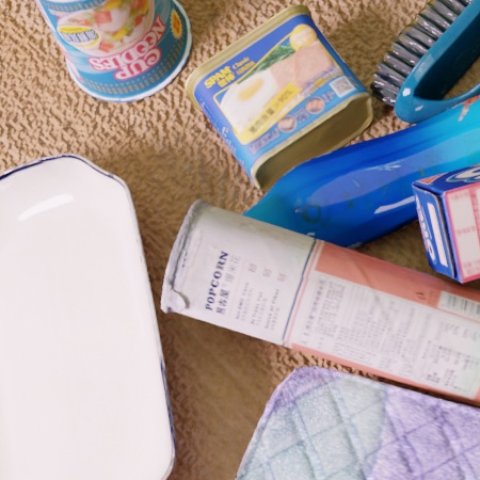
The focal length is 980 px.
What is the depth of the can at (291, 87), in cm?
66.4
